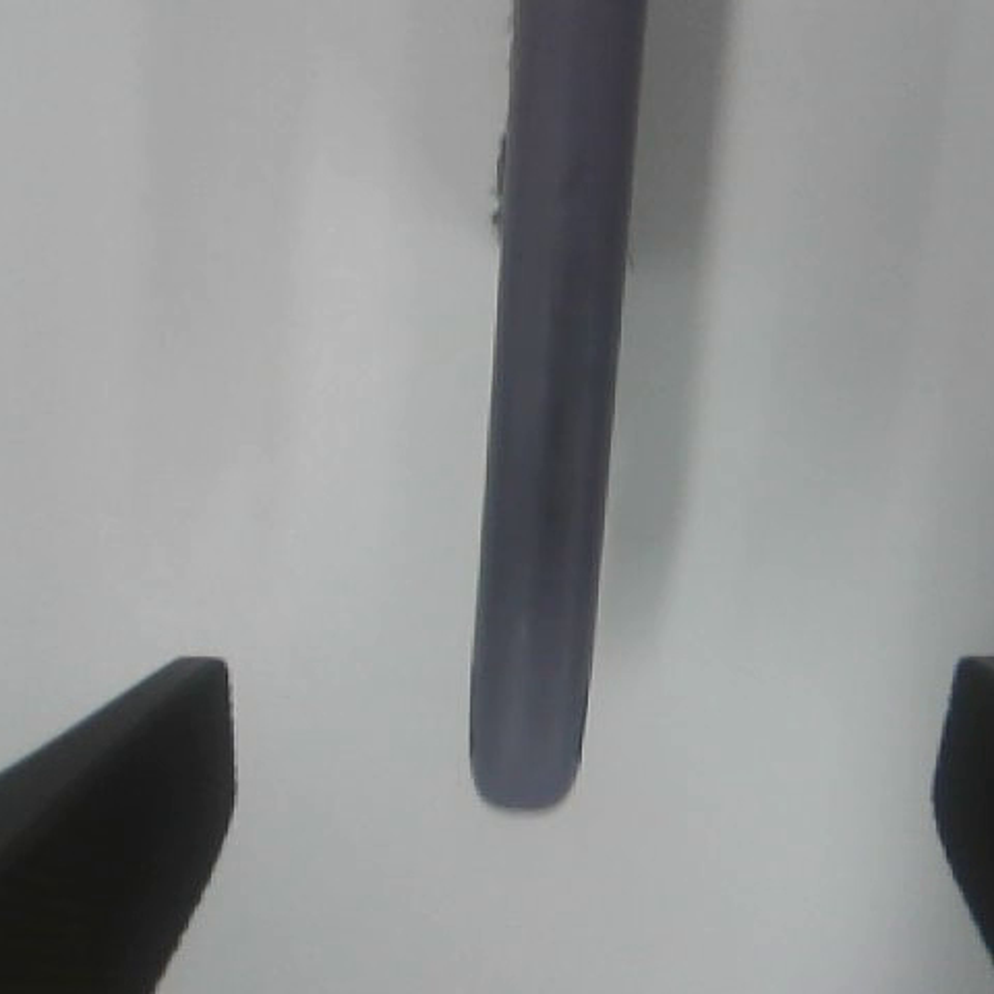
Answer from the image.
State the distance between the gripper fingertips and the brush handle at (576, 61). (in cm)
Approx. 15.0 cm
